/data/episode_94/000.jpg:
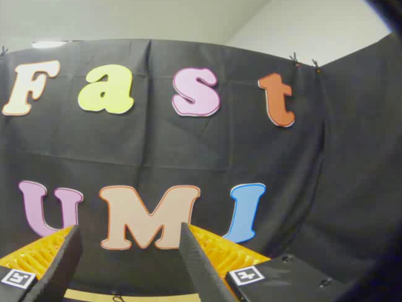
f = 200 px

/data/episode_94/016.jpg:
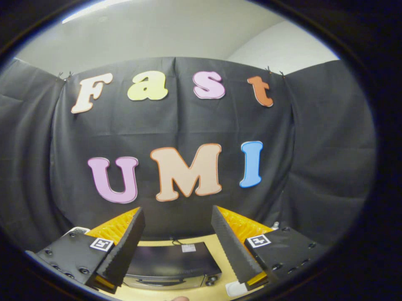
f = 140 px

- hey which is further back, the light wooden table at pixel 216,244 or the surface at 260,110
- The surface at 260,110.
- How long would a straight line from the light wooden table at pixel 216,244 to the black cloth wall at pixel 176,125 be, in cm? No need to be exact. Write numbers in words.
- Seventy-nine centimetres.
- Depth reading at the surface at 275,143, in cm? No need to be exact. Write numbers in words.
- Eighty-four centimetres.
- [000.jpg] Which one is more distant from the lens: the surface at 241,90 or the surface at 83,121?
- The surface at 241,90.
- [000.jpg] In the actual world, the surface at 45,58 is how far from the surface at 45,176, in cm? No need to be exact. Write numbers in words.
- Sixty centimetres.
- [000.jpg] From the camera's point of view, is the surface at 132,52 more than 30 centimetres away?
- Yes.
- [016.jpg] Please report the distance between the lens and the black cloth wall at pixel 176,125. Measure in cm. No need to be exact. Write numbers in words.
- Sixty-six centimetres.
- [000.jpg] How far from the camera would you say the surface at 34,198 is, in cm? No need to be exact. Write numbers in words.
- Fifty-five centimetres.
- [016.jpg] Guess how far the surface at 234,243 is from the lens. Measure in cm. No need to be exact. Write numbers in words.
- Seven centimetres.
